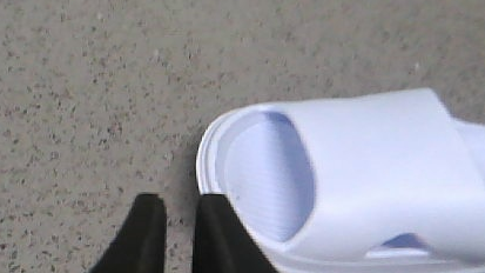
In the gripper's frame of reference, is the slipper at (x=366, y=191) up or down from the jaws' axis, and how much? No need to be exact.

Move the gripper 0.07 m down.

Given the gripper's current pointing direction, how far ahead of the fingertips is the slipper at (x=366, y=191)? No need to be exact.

Looks like 0.12 m.

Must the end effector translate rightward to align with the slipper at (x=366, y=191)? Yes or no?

yes

